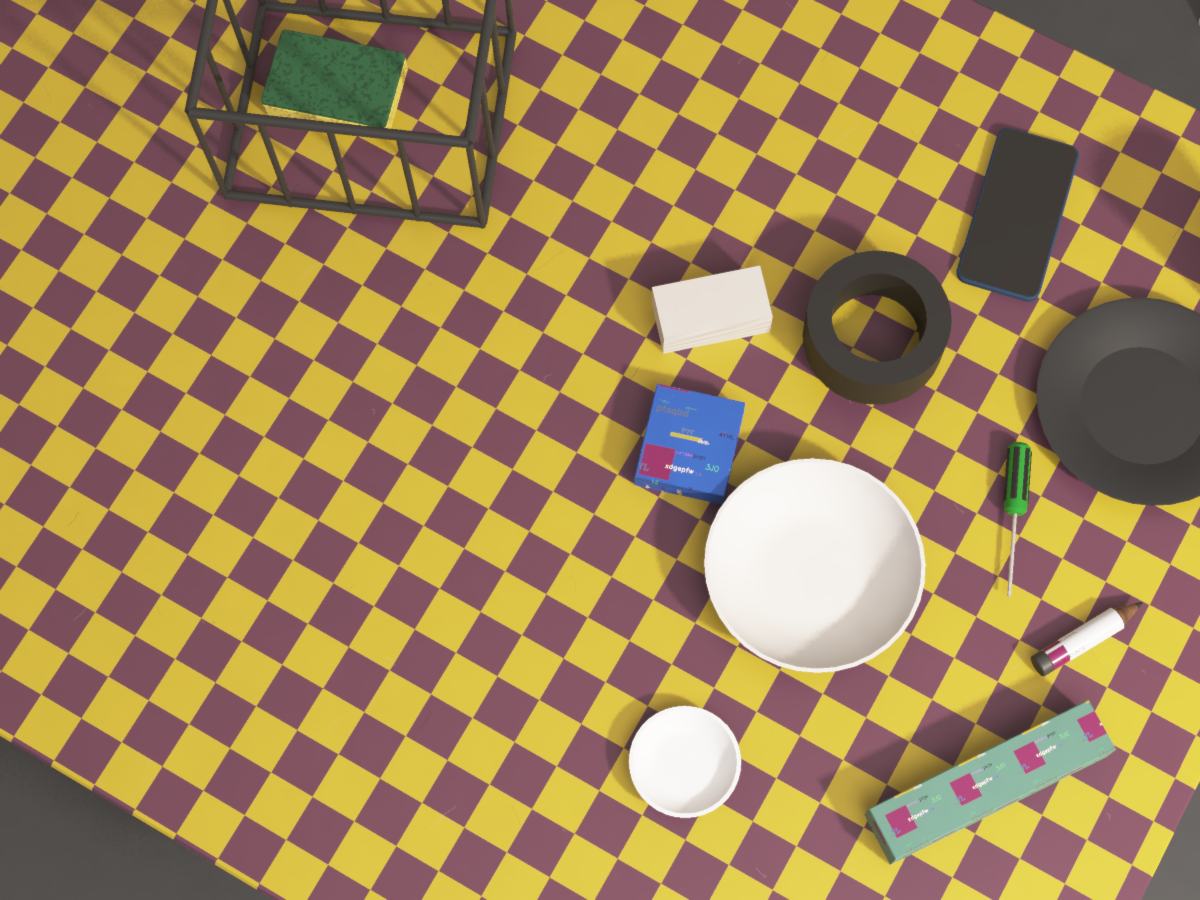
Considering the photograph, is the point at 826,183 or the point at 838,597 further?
the point at 826,183

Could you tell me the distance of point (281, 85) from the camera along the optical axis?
1.812 meters

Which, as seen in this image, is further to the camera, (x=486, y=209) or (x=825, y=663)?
(x=486, y=209)

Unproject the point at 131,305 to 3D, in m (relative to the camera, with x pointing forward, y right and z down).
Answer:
(1.783, -0.389, -0.120)

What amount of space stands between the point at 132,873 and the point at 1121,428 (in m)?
1.344

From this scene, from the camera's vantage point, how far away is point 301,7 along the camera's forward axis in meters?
1.853

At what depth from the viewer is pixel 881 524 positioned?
5.577ft

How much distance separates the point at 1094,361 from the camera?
1749mm

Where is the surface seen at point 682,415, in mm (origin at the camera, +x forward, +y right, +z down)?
(1719, 66, -28)

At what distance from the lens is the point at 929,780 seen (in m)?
1.619

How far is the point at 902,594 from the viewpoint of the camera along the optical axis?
167.8cm

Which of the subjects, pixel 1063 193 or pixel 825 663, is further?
pixel 1063 193

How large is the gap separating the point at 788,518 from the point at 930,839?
278mm

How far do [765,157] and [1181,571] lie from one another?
19.05 inches

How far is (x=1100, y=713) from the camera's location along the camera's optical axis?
1668mm

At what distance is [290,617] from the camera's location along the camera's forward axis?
1.701 metres

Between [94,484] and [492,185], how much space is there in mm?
411
